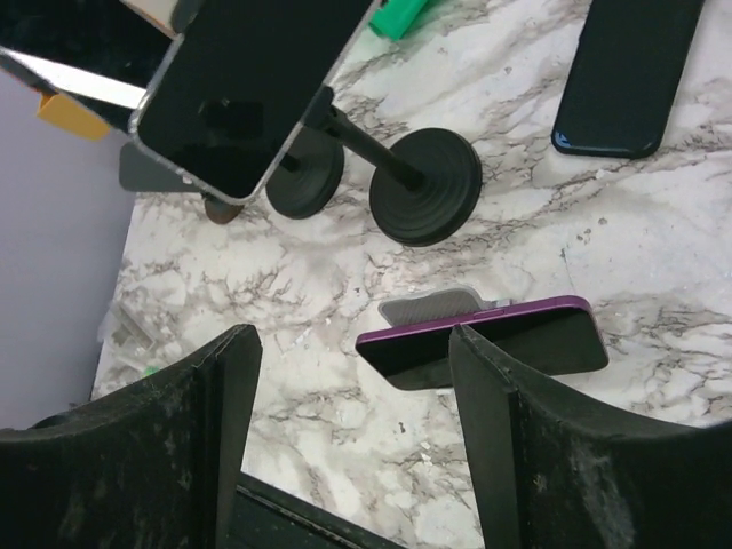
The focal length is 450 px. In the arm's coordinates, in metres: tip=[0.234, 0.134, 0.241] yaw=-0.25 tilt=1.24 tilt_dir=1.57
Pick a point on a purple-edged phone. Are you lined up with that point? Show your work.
Purple-edged phone: at (553, 334)
Spot straight below the gripper: (548, 375)
Error right in the image ≈ 0.029 m
Error up in the image ≈ 0.015 m
Image right, in the arm's axes = (cos(yaw), sin(yaw)) = (cos(-0.25), sin(-0.25)) = (0.969, -0.247)
Image up, in the arm's axes = (-sin(yaw), cos(yaw)) = (0.247, 0.969)
Move = error right · image right + error up · image up = 0.029 · (0.969, -0.247) + 0.015 · (0.247, 0.969) = (0.032, 0.007) m
Target = tip + move = (0.234, 0.134) + (0.032, 0.007) = (0.266, 0.141) m
Distance to move = √(0.032² + 0.007²) = 0.033 m
Lined up (within 0.02 m)? 0.033 ≥ 0.02, so no
